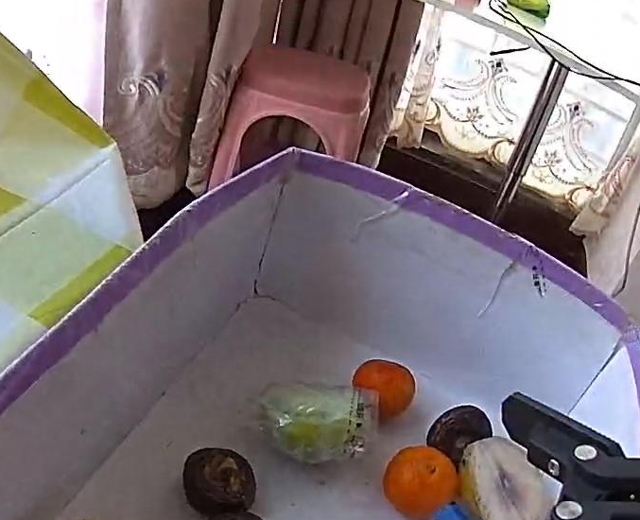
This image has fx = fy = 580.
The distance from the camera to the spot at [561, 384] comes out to 36.0 cm.
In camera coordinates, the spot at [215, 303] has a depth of 34.5 cm.
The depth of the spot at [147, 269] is 24.2 cm.
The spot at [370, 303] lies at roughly 39.0 cm from the camera.
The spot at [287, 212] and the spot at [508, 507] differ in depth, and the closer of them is the spot at [508, 507].
